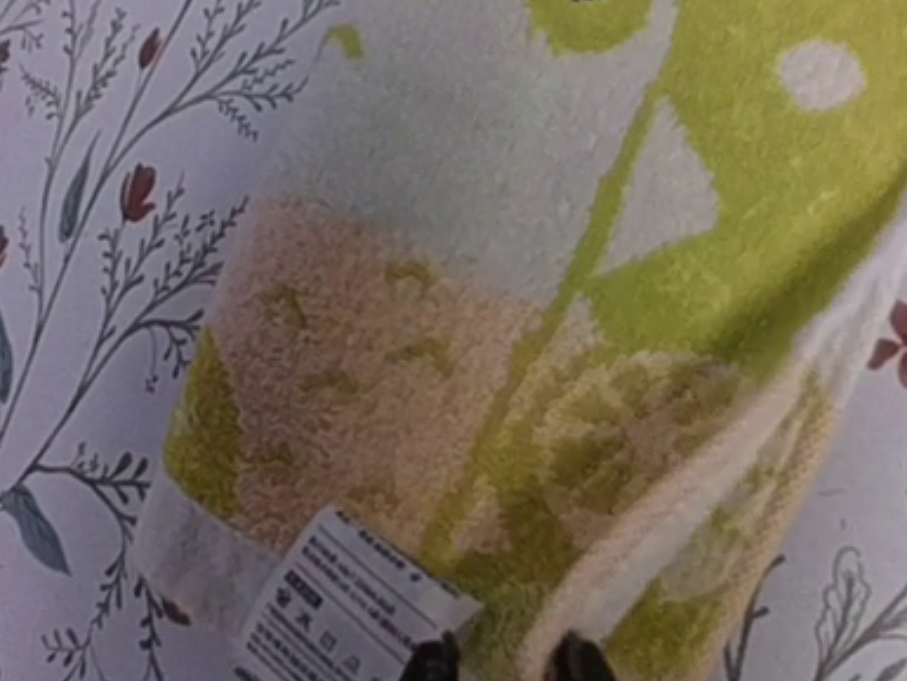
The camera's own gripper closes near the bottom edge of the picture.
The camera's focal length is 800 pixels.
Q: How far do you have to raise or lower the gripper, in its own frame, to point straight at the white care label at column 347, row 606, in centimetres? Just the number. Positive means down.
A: 3.4
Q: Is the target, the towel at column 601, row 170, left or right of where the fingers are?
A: right
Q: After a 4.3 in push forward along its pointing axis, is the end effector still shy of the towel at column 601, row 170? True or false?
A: False
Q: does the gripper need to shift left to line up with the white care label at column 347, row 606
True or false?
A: True
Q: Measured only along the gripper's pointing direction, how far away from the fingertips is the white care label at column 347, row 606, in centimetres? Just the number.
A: 3.8
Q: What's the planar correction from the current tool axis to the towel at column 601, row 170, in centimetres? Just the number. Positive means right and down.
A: [1.5, -4.5]
